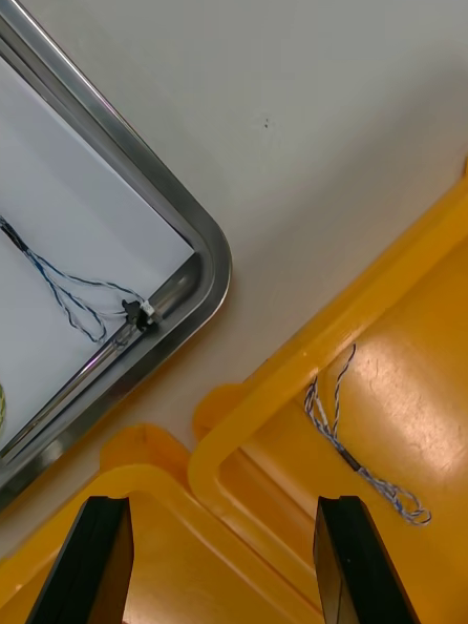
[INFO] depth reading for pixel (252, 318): 271 mm
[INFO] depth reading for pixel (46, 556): 204 mm
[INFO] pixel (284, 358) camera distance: 211 mm
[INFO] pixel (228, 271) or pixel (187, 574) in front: Pixel (228, 271)
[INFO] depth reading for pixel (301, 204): 263 mm
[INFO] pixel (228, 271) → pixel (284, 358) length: 58 mm
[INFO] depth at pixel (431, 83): 263 mm
